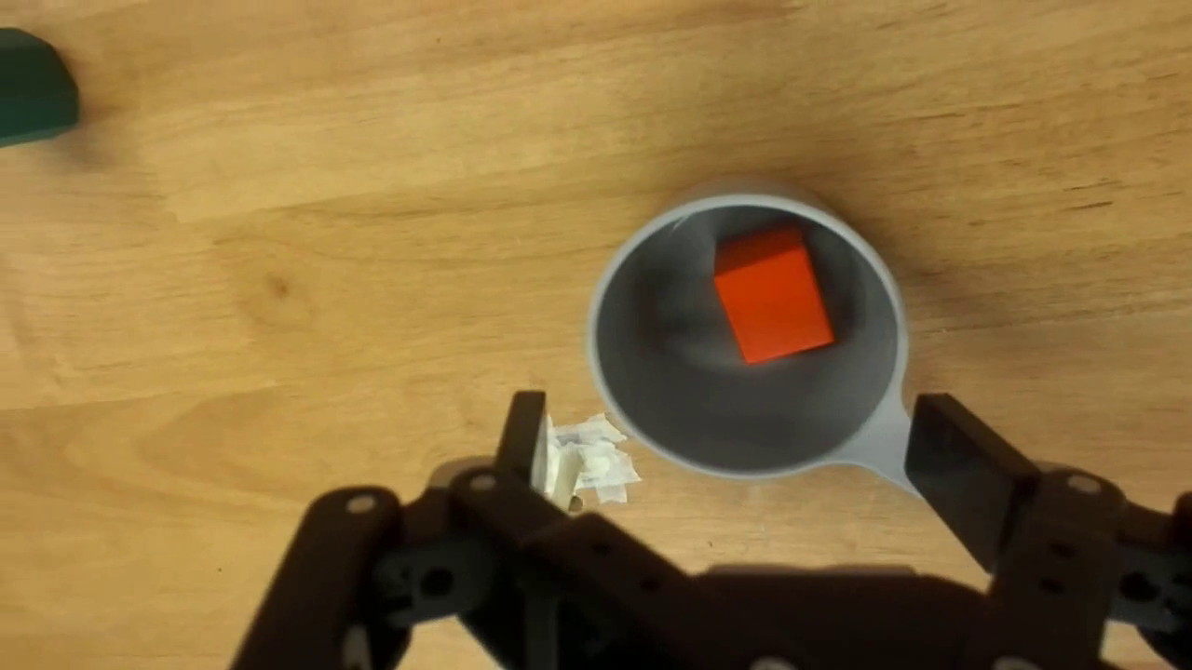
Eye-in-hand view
Can the hand, opened 6cm, get around the red cube?
=> yep
What does the red cube measure lengthwise in centimeters?
=> The estimated length of the red cube is 4.0cm.
